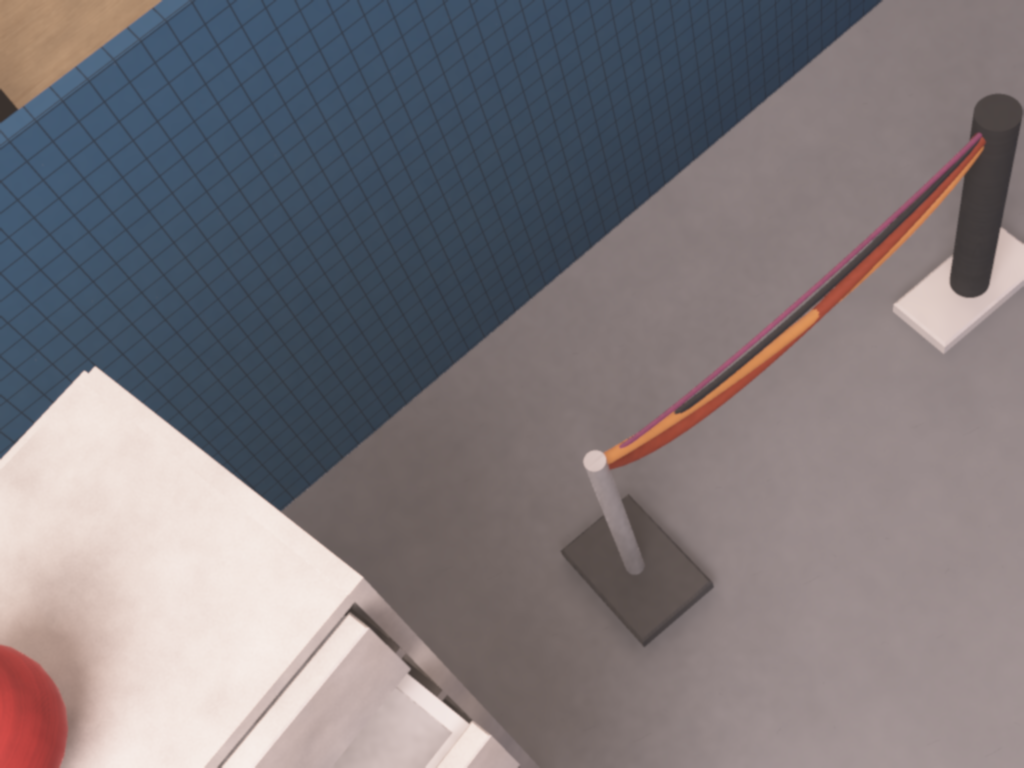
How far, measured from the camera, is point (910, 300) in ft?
3.422

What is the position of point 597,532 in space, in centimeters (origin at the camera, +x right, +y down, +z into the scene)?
(6.3, 11.0, 101.1)

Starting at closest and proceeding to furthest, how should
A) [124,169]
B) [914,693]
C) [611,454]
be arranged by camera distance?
[611,454], [914,693], [124,169]

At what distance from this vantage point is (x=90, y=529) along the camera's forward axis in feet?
2.065

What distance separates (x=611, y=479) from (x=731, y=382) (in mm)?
102

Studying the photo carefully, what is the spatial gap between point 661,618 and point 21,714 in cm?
53.0

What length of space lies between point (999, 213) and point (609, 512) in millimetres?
343

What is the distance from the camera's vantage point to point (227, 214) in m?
1.185

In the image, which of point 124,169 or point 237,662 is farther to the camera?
point 124,169

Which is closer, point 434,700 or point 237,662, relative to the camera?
point 237,662

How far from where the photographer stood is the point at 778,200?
112.5 cm

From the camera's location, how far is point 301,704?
58.2cm

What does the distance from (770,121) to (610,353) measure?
0.254 metres

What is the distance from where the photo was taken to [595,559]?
3.286ft

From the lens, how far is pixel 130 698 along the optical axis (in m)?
0.587

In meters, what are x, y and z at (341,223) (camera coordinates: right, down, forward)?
(-0.162, -0.152, 1.294)

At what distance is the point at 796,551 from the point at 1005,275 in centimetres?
26.9

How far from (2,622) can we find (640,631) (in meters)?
0.483

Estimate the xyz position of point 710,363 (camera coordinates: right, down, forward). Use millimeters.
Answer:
(156, -16, 1071)

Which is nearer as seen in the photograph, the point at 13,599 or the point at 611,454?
the point at 13,599

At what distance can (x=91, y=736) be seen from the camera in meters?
0.583

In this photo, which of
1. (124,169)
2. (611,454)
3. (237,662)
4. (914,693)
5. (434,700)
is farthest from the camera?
(124,169)

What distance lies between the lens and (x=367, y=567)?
3.454 feet
